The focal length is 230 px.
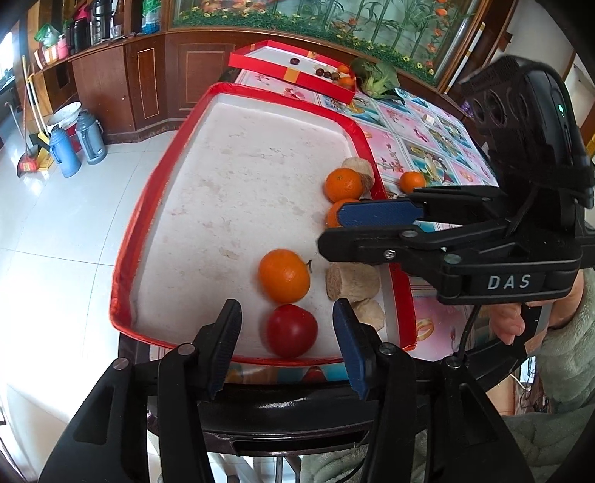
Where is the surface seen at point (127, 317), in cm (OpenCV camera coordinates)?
(-9.6, 4.3, 10.1)

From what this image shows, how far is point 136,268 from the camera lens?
121mm

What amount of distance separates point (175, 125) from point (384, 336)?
1.685m

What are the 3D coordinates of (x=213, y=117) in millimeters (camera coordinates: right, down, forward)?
(-99, -149, 238)

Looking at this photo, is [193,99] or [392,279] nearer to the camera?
[392,279]

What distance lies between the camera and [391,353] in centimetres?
7.0

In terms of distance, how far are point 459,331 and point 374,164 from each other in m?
0.209

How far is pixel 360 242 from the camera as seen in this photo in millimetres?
109

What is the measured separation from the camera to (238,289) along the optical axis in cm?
15.1

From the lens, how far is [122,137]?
1.100 meters

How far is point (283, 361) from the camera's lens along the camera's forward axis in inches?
4.44

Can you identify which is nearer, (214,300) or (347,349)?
(347,349)

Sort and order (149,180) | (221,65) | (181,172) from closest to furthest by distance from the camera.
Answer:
(149,180), (181,172), (221,65)

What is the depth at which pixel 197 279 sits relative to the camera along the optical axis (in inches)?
5.66

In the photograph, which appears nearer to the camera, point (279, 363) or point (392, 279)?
point (279, 363)

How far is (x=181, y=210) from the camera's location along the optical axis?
0.165 m

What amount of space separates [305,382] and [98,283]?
1.042m

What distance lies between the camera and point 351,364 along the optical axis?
7.6 cm

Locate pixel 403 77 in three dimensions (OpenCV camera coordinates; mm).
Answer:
(689, -1041, 1096)

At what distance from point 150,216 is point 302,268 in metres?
0.111

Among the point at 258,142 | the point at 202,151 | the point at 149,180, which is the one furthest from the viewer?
the point at 258,142

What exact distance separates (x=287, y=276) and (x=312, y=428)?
10.7cm

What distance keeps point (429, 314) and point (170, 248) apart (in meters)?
0.233
